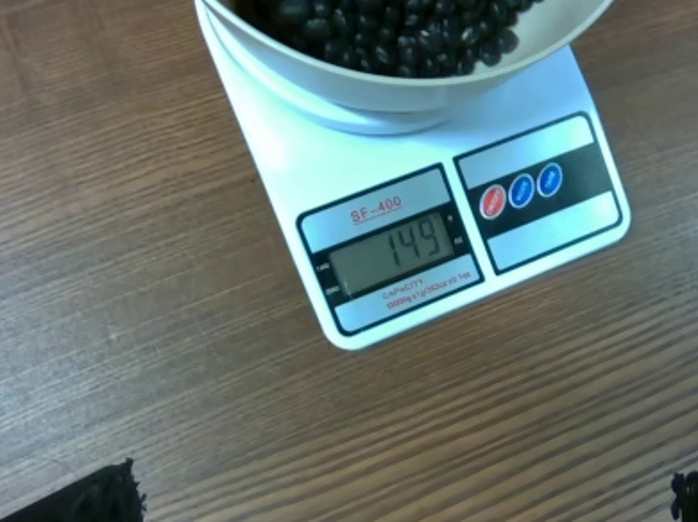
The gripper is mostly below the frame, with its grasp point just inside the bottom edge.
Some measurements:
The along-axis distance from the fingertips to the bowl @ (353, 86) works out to 114 millimeters.
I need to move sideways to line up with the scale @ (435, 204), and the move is 5 millimeters to the right.
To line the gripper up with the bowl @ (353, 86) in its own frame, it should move 21 millimeters to the left and 52 millimeters up.
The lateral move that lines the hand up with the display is 6 millimeters to the left.
